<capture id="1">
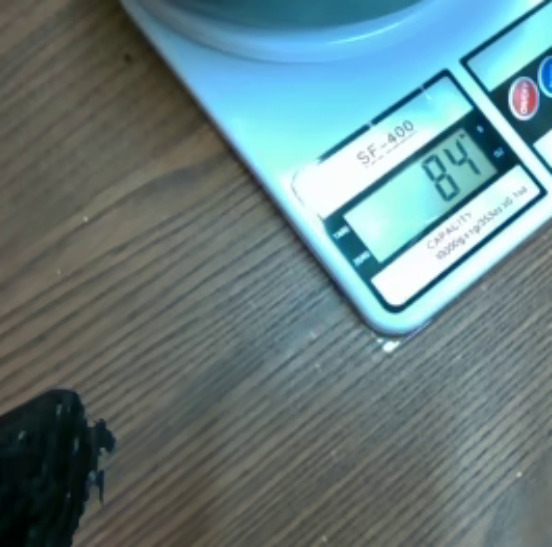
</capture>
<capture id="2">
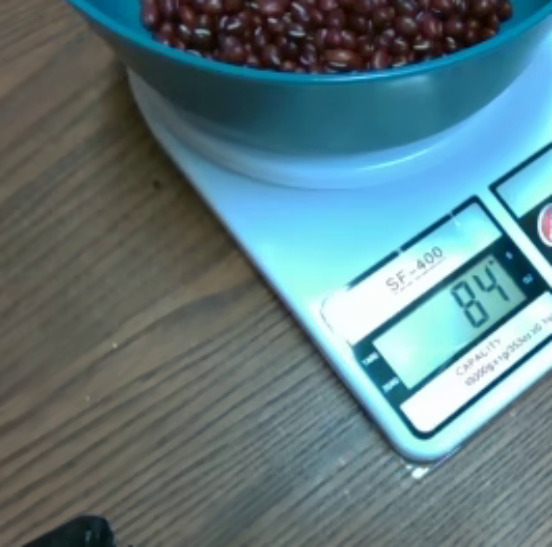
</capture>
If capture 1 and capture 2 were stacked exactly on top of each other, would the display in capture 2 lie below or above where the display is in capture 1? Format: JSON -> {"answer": "below"}
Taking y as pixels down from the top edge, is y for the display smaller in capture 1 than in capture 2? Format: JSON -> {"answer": "yes"}
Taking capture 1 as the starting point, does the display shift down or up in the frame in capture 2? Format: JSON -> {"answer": "down"}
